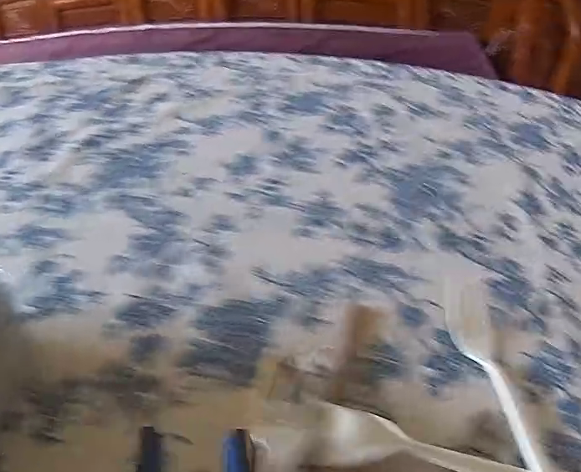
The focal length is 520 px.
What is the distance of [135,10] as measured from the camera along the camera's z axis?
123.8 cm

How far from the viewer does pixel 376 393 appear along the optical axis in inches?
9.55

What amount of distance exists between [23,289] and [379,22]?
3.617ft

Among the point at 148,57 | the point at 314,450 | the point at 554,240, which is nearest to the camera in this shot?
the point at 314,450

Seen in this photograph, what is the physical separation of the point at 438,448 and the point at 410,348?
65 millimetres

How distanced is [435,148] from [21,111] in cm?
44.2

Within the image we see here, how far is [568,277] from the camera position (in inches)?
12.51

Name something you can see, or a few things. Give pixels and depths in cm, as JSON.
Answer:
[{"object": "tablecloth", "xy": [280, 191], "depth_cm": 38.0}]

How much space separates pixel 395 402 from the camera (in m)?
0.24

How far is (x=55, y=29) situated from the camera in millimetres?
1284

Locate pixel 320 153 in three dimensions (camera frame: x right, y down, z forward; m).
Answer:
(0.026, -0.069, 0.427)

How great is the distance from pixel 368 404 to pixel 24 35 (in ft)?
4.92

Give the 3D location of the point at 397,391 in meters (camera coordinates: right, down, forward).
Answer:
(0.055, 0.074, 0.244)

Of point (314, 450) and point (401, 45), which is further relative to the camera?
point (401, 45)

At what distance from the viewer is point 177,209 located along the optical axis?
35.9cm

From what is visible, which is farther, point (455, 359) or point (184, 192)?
point (184, 192)

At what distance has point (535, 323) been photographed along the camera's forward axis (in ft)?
0.93

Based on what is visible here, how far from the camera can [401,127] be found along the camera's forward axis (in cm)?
47.2
